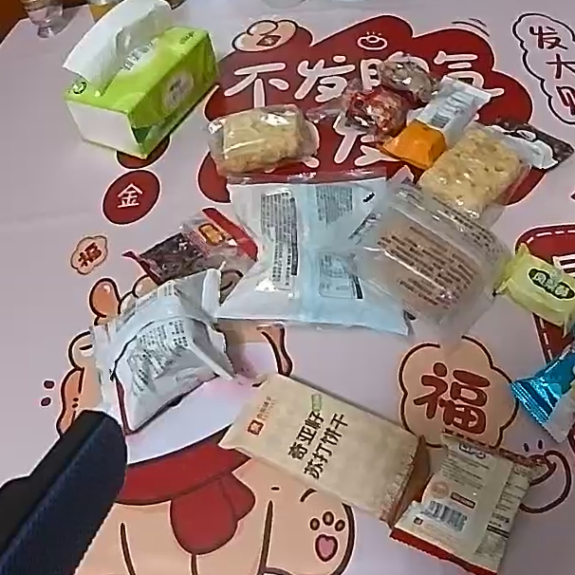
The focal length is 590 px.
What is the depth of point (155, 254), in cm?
43.1
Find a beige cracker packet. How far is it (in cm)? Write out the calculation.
Location: (317, 437)
Edge pixels: (312, 484), (349, 403)
Size in the image = sqrt((349 - 312)^2 + (484 - 403)^2) = 89 px
Actual size: about 5.6 cm
Distance = focal length * actual size / size in the image = 590 * 5.6 / 89 = 37.1 cm
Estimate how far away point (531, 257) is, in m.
0.428
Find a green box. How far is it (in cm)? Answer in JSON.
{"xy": [127, 116], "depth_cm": 47.8}
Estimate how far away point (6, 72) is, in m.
0.643
